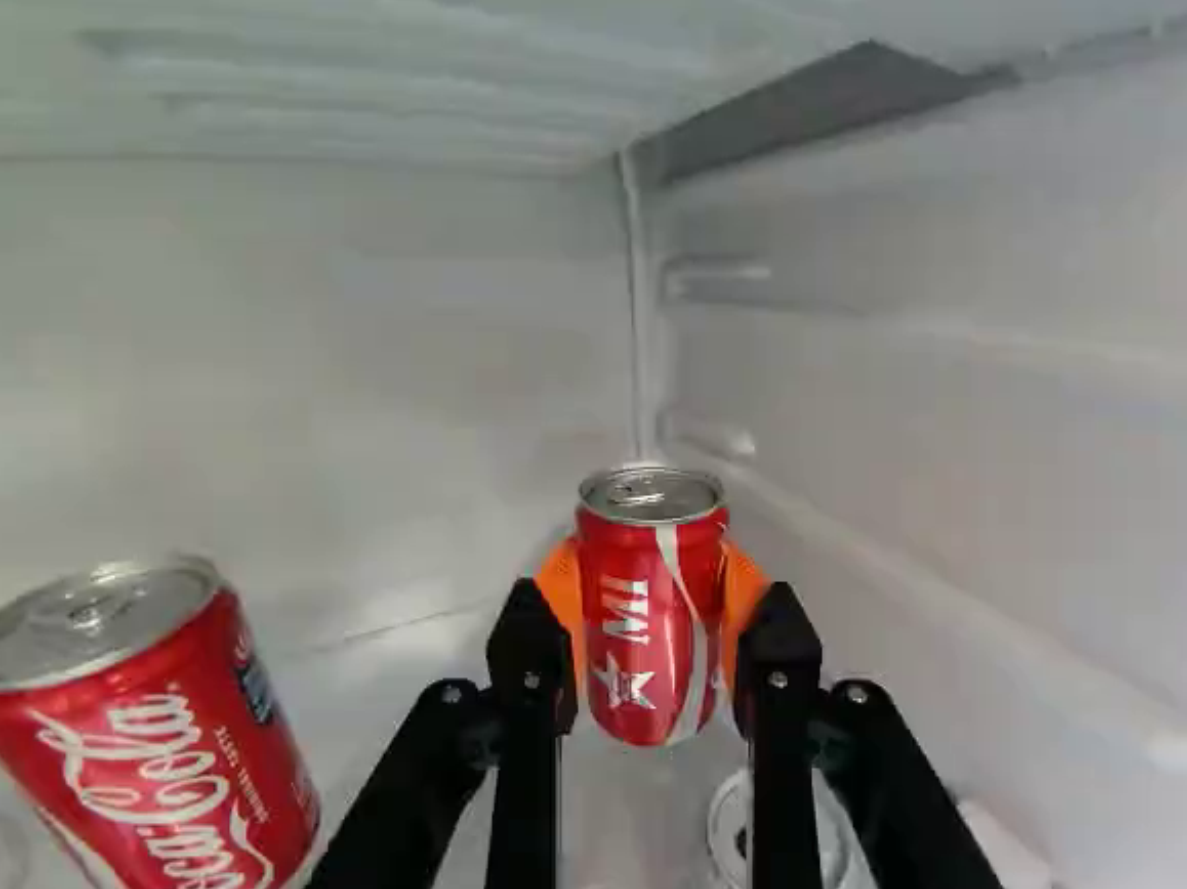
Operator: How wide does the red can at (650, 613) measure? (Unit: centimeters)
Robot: 3.8
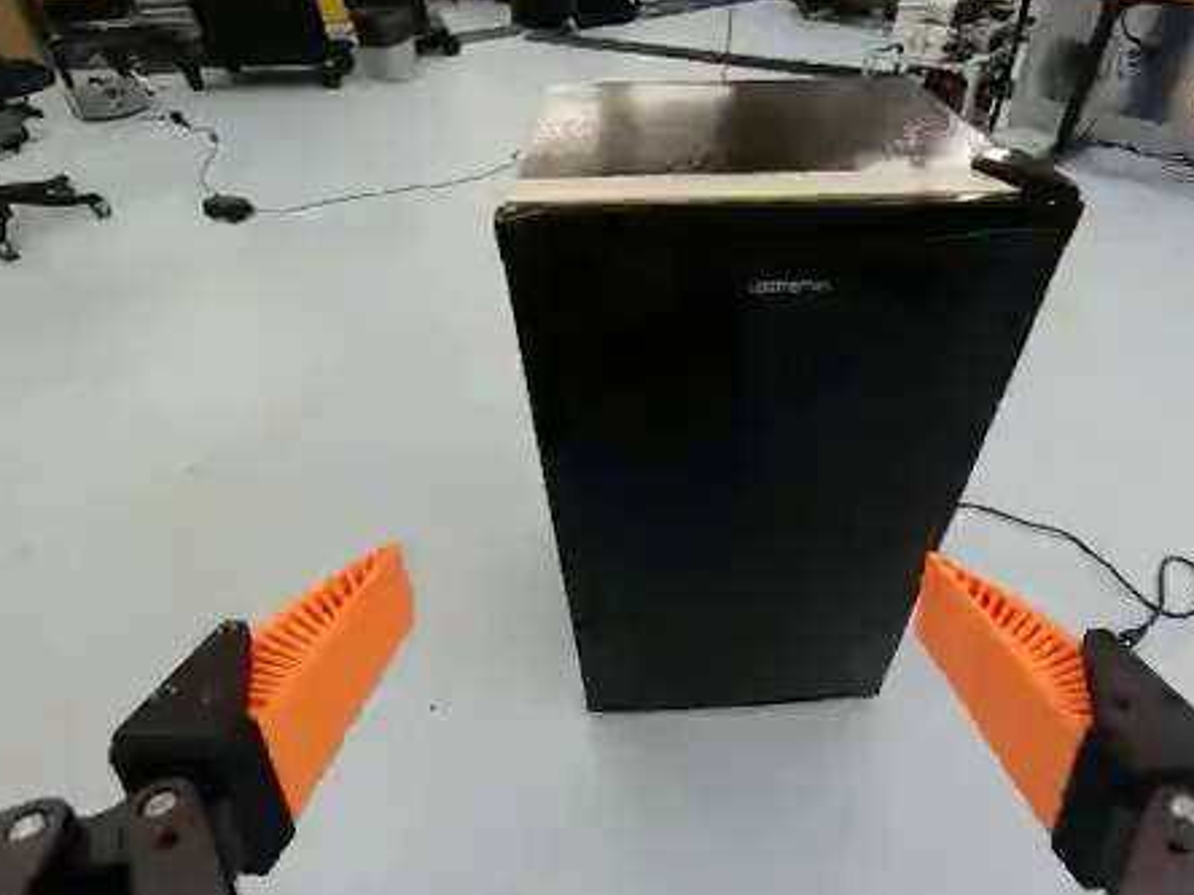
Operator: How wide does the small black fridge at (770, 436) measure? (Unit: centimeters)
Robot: 46.5
